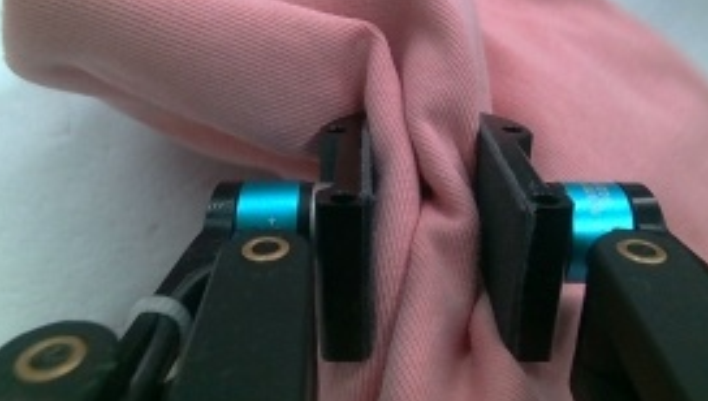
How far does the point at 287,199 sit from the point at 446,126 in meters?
0.035

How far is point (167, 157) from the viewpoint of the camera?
0.468ft

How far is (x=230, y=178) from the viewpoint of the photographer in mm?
137

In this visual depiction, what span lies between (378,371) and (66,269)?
0.074m

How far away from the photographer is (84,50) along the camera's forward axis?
0.313ft

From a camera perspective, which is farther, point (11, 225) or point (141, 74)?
point (11, 225)

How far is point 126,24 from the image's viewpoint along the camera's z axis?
91 mm

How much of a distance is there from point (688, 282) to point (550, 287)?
0.73 inches

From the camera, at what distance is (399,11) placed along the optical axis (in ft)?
0.347

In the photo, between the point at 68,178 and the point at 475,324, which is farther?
the point at 68,178

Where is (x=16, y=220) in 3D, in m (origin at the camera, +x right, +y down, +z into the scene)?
(-0.074, 0.004, 0.126)

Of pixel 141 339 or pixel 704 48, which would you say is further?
pixel 704 48

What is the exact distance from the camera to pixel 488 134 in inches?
3.88

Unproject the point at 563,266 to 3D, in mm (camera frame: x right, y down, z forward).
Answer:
(30, 9, 80)

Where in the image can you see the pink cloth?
(599, 105)

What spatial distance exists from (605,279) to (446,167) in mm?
36

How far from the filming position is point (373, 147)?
98 millimetres

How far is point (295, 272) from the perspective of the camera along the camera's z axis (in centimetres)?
6.9
